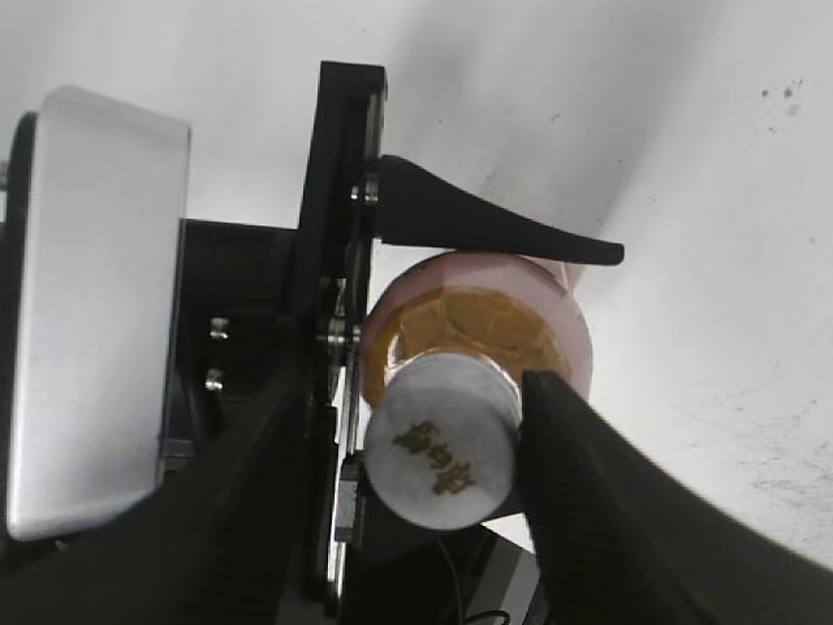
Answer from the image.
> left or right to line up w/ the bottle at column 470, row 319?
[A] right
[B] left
A
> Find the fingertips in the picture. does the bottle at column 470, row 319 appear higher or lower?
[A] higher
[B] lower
A
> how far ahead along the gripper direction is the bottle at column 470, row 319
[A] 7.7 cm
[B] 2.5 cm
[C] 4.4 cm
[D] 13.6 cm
C
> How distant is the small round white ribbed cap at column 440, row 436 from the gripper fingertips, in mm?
6 mm.
